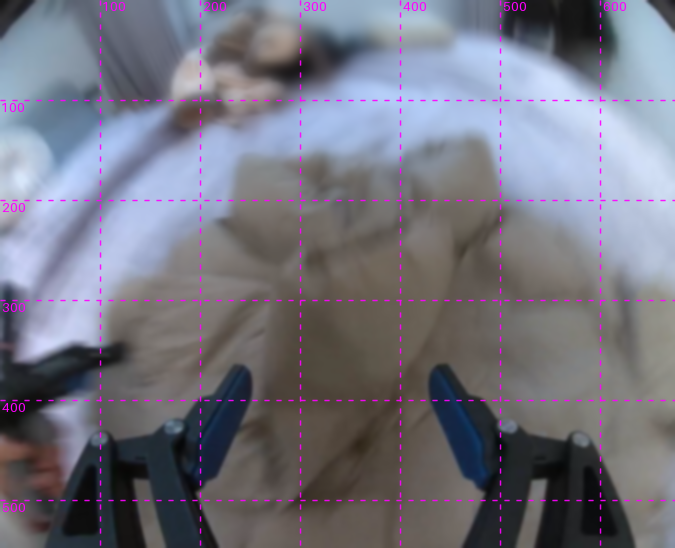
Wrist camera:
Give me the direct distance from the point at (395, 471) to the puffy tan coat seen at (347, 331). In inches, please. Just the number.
3.5

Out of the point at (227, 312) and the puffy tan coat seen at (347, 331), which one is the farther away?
point at (227, 312)

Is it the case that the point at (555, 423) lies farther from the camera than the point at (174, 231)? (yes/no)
No.

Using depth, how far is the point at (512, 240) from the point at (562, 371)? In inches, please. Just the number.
4.0

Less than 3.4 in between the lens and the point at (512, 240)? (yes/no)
No.

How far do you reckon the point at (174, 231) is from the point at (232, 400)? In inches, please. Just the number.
12.4

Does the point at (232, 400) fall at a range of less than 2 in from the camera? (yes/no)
No.

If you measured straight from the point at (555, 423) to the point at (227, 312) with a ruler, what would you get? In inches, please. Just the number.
9.5

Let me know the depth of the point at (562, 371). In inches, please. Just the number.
5.4

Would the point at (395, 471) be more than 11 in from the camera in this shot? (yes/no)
No.

